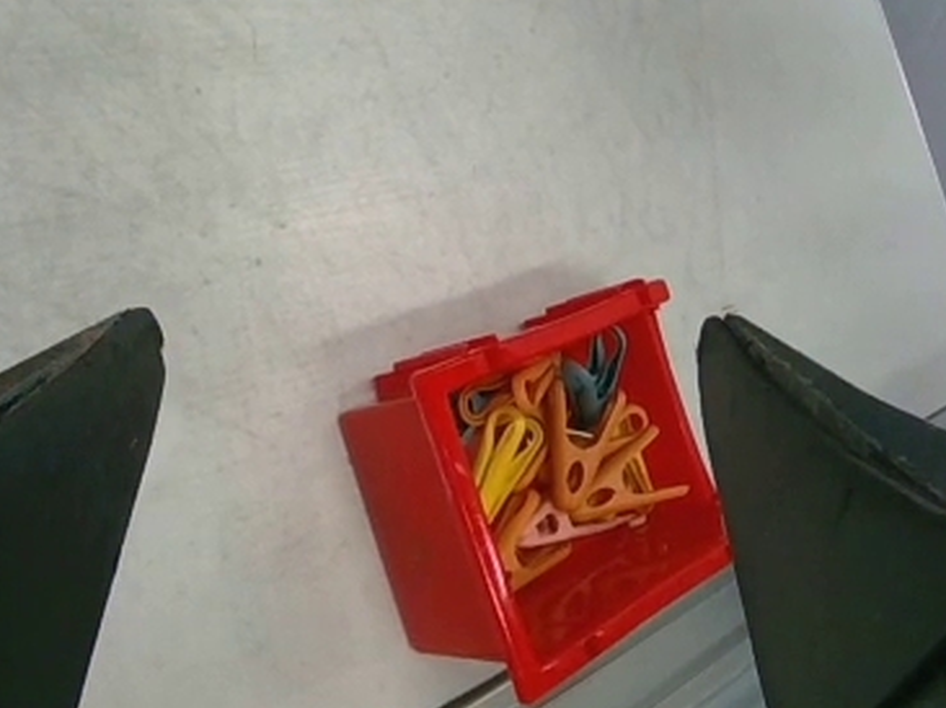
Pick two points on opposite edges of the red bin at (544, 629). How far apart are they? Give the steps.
Actual size ≈ 11.8 cm
Edge pixels: (497, 340), (598, 652)
Apparent size = √((598 - 497)² + (652 - 340)²) = 328 px
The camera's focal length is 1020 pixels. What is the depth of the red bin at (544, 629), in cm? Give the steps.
Depth = focal length × actual size / apparent size = 1020 × 11.8 / 328 = 36.7 cm
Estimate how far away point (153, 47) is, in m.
0.410
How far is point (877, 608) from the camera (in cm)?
8.5
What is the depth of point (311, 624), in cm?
38.8
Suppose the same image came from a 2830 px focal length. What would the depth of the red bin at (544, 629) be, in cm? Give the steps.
Depth = focal length × actual size / apparent size = 2830 × 11.8 / 328 = 101.8 cm
